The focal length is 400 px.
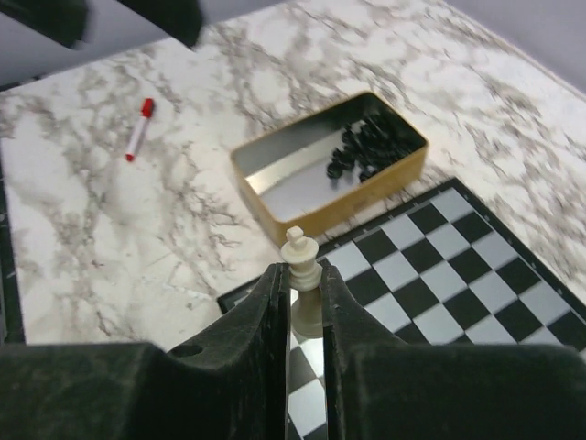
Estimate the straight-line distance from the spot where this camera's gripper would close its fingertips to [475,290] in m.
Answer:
0.26

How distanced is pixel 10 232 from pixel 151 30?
1.335 feet

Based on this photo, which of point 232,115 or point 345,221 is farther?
point 232,115

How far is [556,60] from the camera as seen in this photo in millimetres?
537

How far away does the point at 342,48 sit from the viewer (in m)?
0.61

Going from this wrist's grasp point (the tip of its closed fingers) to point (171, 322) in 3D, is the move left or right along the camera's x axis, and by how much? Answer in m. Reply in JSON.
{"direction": "left", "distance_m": 0.119}

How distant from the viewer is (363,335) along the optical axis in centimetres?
8.1

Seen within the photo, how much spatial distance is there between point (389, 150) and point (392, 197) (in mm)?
60

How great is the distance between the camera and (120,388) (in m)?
0.03

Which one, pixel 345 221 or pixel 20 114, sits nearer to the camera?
pixel 345 221

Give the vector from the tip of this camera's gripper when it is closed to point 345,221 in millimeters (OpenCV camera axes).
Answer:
(52, -18, 276)

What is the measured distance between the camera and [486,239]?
0.38 m

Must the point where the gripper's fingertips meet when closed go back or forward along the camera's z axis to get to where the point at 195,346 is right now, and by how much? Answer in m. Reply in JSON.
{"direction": "back", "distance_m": 0.073}

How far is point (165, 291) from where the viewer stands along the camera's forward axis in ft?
1.31

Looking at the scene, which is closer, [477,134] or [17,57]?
[477,134]

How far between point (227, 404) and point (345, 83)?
0.56m

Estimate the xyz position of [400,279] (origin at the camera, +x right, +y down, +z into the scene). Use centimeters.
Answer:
(10.1, 5.5, 36.5)

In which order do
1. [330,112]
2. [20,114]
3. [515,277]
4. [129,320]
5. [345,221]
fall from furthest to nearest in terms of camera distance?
1. [20,114]
2. [330,112]
3. [345,221]
4. [129,320]
5. [515,277]

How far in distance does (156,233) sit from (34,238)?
0.14m

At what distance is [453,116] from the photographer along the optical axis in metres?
0.50

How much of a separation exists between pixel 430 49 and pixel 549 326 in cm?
44.0

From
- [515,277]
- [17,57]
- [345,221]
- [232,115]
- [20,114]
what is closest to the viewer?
[515,277]

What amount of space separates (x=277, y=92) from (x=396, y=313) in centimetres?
35.4

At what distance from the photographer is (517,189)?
1.411 ft

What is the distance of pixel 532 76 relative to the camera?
1.763 feet

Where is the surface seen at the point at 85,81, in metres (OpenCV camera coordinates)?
(-0.306, -0.205, 0.608)

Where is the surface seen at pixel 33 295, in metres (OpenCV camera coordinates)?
(-0.257, 0.075, 0.411)
